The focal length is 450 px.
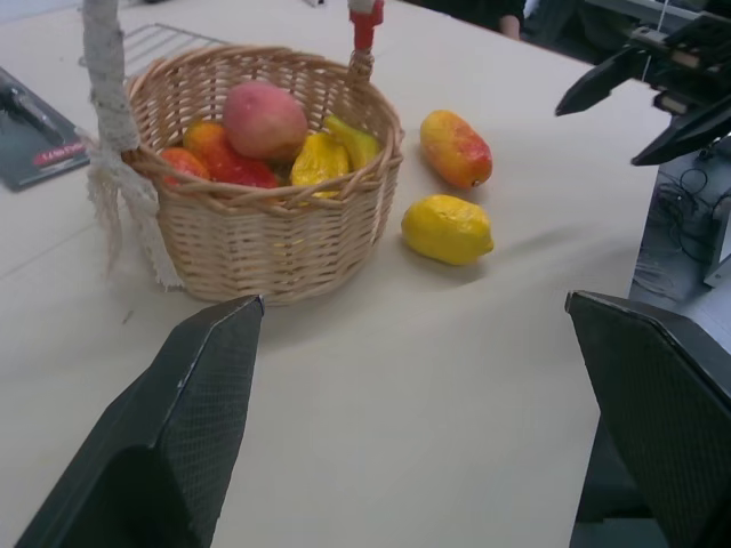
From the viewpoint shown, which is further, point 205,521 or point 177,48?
point 177,48

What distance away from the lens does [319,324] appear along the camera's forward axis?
32.1 cm

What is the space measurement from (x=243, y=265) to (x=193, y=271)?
41mm

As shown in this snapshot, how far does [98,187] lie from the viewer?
0.280m

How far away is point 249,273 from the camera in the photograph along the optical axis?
294 mm

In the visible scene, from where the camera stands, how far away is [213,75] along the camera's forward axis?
0.368 metres

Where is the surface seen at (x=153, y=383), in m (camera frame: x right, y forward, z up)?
(-0.030, 0.064, -0.015)

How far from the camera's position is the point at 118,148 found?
0.251 metres

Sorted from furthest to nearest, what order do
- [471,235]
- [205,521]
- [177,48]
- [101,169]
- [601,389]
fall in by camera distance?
[177,48] → [471,235] → [101,169] → [601,389] → [205,521]

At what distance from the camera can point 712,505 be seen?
0.061 m

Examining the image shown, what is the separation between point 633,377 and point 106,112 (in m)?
0.263

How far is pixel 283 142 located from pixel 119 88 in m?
0.144

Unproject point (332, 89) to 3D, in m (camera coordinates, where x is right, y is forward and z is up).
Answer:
(-0.027, 0.387, 0.161)

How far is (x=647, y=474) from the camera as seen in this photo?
0.073 metres

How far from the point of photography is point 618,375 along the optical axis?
82mm

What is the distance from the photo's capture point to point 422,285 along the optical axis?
35.8cm

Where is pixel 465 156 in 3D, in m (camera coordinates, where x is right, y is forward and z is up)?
(0.094, 0.422, 0.112)

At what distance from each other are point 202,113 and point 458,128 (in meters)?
0.237

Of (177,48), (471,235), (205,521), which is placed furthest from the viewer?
(177,48)

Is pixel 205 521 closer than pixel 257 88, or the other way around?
pixel 205 521

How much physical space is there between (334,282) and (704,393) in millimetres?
273

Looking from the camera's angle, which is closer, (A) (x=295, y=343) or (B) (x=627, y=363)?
(B) (x=627, y=363)
